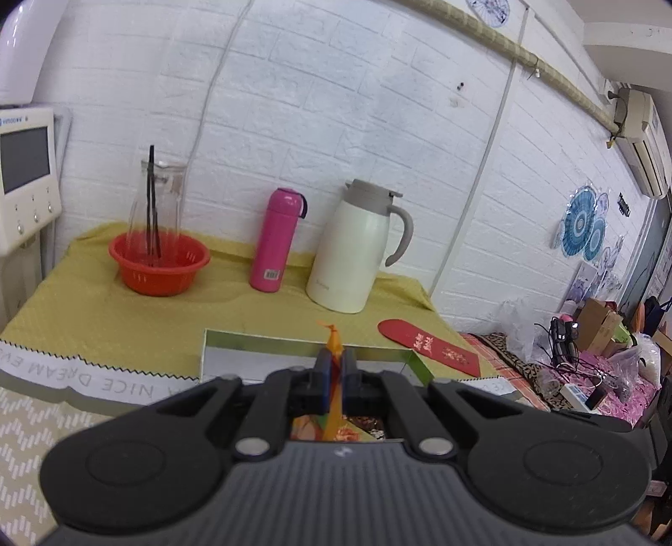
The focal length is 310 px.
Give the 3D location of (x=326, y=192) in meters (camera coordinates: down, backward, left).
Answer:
(-0.182, -0.639, 0.042)

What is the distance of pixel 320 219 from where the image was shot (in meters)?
0.663

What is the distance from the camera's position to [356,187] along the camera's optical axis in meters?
0.580

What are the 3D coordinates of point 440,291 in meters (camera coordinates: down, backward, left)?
(0.035, -0.876, -0.272)

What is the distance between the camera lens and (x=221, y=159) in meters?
0.535

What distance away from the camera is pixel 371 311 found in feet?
2.214

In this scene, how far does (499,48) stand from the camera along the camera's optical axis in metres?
0.576

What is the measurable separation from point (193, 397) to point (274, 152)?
568 mm

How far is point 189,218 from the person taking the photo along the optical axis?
22.03 inches

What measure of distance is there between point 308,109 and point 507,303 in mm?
914

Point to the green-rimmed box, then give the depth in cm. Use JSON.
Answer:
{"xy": [269, 342], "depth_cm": 34.4}

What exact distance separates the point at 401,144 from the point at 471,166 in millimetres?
222

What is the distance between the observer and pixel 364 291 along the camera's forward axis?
63.5 centimetres

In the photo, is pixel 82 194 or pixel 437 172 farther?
pixel 437 172

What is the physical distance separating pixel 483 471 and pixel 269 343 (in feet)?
1.040

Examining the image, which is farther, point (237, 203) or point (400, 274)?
point (400, 274)

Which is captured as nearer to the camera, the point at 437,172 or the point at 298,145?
the point at 298,145

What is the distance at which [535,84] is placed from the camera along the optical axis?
67.7 cm
